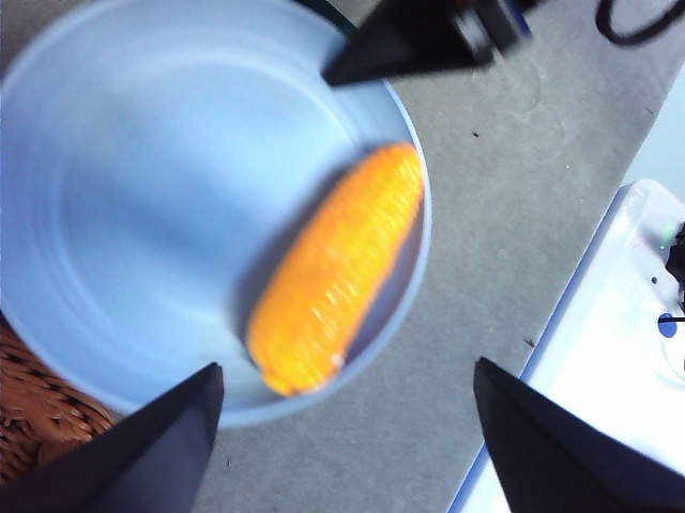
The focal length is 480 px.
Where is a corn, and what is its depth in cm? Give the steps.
Pixel: (337, 274)
Opposite edges: (271, 387), (400, 144)
Span in pixels = √((400 - 271)² + (387 - 144)²) = 275 px
Real span ≈ 14.6 cm
Distance = focal length × real span / span in pixels = 480 × 14.6 / 275 = 25.5 cm
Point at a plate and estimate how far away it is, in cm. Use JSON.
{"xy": [140, 214], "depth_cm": 24.2}
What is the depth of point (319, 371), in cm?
24.2
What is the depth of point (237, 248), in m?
0.263
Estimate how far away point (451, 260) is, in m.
0.356
